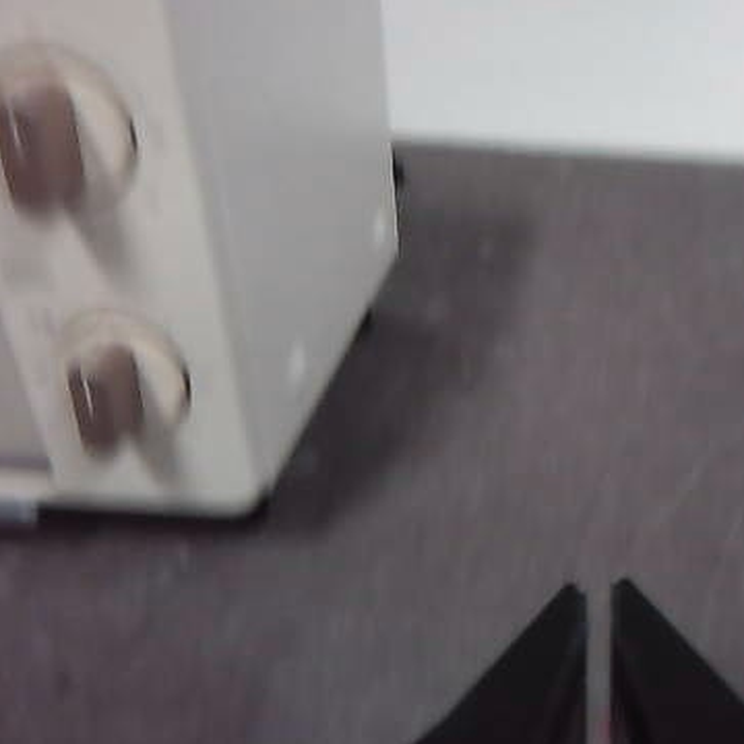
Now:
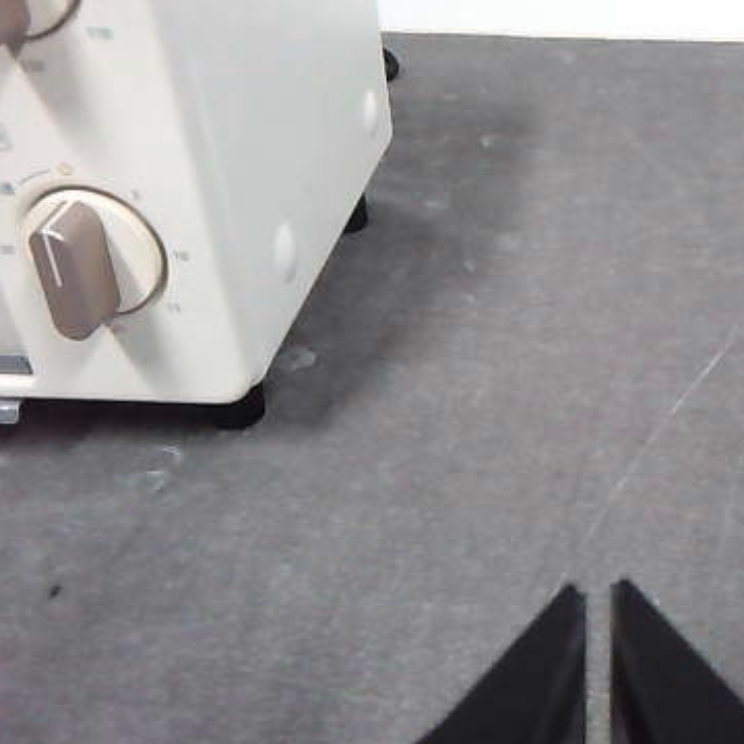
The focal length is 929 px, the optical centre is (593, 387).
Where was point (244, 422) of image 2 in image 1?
[248, 524]
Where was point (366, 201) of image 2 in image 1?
[371, 312]
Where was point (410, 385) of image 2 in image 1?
[407, 491]
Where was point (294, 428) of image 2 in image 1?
[296, 532]
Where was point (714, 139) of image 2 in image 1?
[699, 255]
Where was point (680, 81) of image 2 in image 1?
[670, 197]
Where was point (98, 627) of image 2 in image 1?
[105, 726]
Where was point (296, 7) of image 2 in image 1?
[318, 148]
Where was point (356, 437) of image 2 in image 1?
[355, 542]
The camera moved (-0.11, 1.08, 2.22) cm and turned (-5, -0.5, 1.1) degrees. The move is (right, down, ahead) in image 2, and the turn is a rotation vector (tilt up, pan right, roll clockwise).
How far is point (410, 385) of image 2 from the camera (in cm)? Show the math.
Match in image 1: (407, 491)
Lens distortion: small
With the camera's turn undone = (407, 491) rotated by (5, 0.5, -1.1) degrees = (418, 413)
Shift in y = 413 - 385 = 28 px
Pixels from centre = 413 - 387 = 26 px
Depth = (focal length × move down - pixels from centre × move ahead) / shift = (929 × 1.08 - 26 × 2.22) / 28 = (1003.32 - 57.72) / 28 = 945.6 / 28 = 33.8 cm
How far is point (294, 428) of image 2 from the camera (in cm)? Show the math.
Match in image 1: (296, 532)
Lens distortion: small
With the camera's turn undone = (296, 532) rotated by (5, 0.5, -1.1) degrees = (310, 455)
Shift in y = 455 - 428 = 27 px
Pixels from centre = 455 - 387 = 68 px
Depth = (focal length × move down - pixels from centre × move ahead) / shift = (929 × 1.08 - 68 × 2.22) / 27 = (1003.32 - 150.96) / 27 = 852.36 / 27 = 31.6 cm
